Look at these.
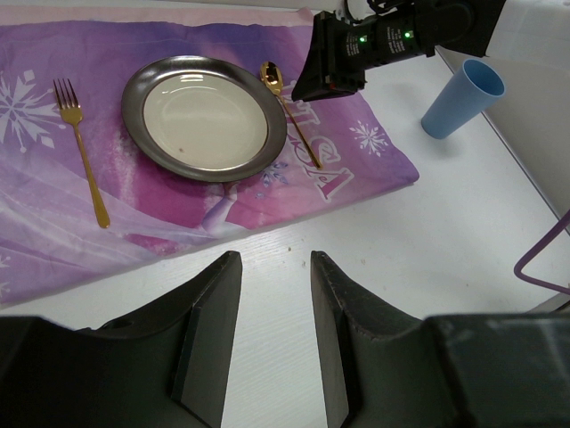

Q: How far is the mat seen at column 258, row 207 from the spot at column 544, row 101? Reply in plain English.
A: Straight line: 65.7 cm.
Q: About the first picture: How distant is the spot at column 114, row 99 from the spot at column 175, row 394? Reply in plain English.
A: I get 49.1 cm.
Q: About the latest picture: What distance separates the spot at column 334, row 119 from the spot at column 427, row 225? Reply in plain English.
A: Around 23.3 cm, point to point.
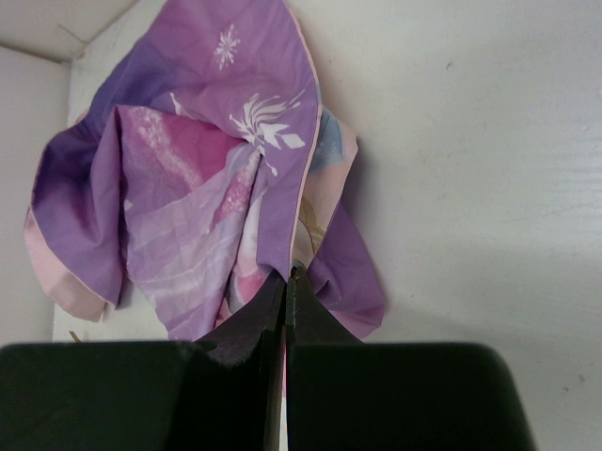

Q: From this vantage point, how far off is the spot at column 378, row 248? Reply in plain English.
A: It's roughly 18.2 cm from the lens.
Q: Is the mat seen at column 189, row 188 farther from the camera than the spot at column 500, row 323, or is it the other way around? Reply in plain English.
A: The mat seen at column 189, row 188 is the farther one.
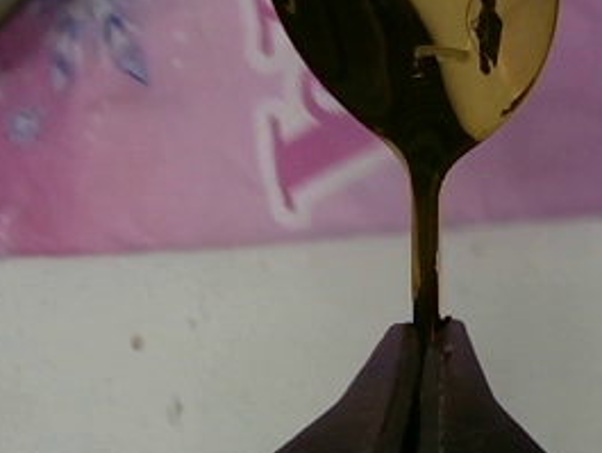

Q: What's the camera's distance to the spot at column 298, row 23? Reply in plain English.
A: Somewhere near 13.0 cm.
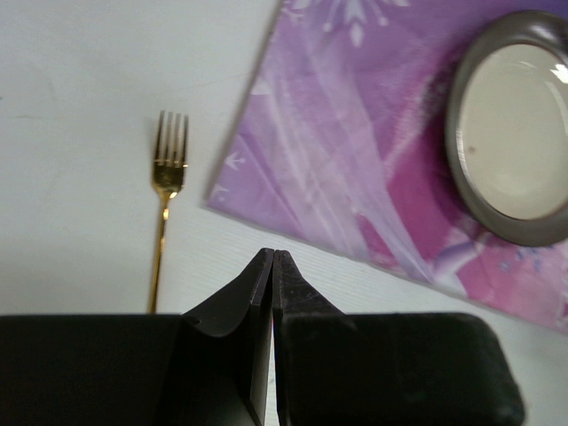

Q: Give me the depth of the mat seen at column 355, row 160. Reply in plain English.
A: The camera is 29.2 cm from the mat seen at column 355, row 160.
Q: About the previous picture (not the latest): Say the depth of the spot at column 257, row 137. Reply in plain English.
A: The depth is 26.9 cm.
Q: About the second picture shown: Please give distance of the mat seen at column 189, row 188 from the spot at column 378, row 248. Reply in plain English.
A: About 17.3 cm.
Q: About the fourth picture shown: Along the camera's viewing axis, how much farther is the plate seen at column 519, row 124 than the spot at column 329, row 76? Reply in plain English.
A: by 6.2 cm
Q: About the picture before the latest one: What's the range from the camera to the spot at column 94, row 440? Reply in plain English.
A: Around 34.4 cm.
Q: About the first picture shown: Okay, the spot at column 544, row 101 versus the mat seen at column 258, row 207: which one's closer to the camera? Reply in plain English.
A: The mat seen at column 258, row 207, by the look of it.
